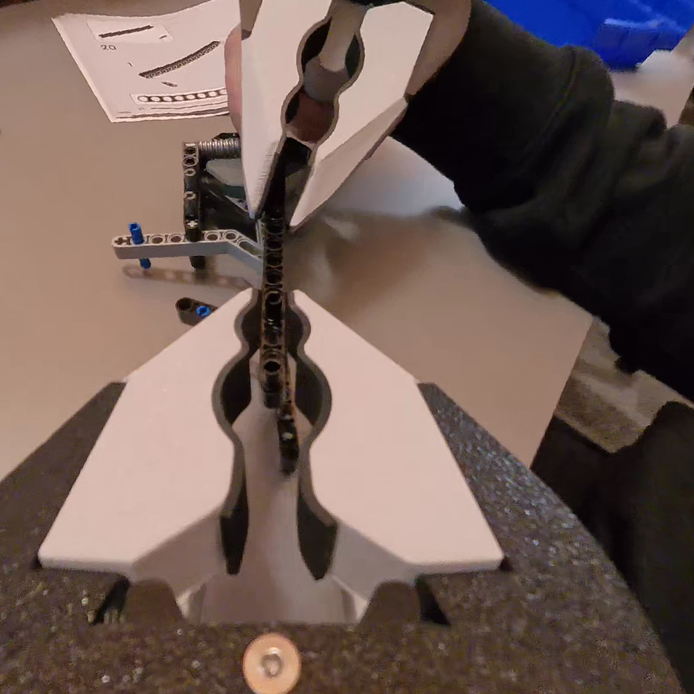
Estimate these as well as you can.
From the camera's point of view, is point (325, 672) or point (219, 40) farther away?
point (219, 40)

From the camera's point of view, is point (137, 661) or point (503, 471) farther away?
point (503, 471)

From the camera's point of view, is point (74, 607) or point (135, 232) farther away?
point (135, 232)

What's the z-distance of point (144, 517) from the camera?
66 mm

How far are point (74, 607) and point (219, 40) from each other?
391 mm

